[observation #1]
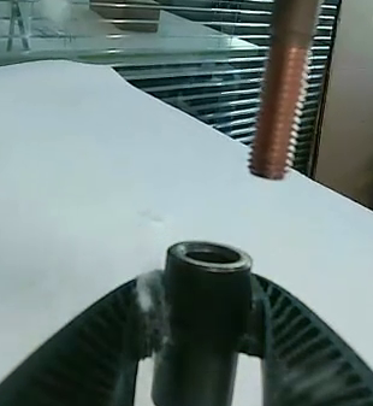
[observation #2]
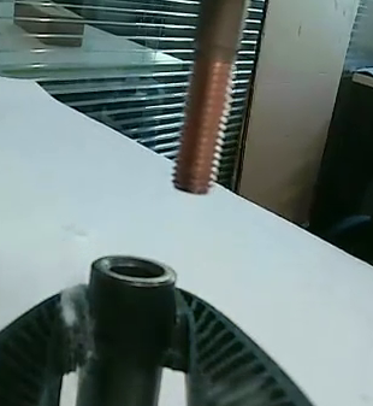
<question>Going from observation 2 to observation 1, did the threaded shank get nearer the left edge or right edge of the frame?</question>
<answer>right edge</answer>
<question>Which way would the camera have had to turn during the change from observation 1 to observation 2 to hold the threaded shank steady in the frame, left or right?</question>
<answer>left</answer>
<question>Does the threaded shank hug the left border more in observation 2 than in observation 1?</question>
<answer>yes</answer>
